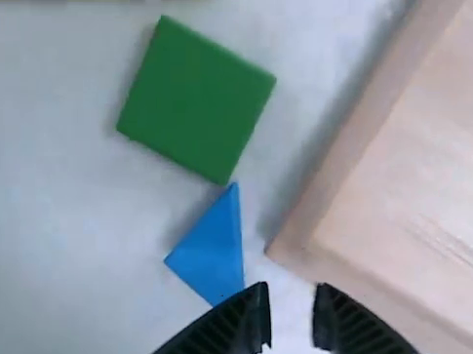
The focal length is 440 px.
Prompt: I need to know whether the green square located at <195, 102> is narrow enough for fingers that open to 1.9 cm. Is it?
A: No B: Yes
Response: A

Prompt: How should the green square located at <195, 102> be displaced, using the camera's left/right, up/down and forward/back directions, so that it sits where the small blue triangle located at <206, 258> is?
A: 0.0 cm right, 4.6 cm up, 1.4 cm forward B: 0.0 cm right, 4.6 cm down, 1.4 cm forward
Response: B

